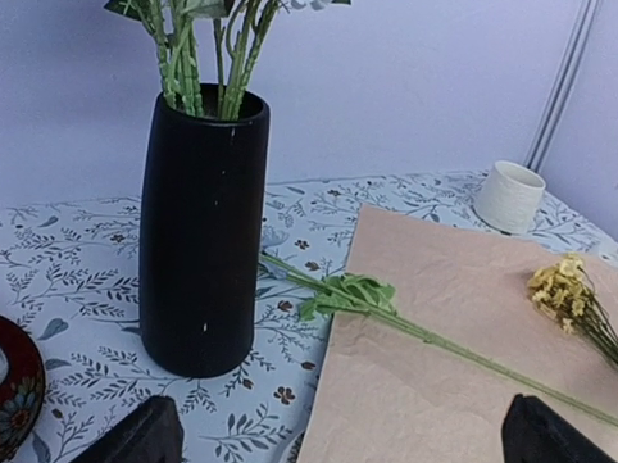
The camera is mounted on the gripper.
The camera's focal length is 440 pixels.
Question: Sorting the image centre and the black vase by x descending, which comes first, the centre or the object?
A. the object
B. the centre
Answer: B

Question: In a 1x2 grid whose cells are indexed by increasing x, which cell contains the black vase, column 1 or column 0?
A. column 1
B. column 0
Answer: B

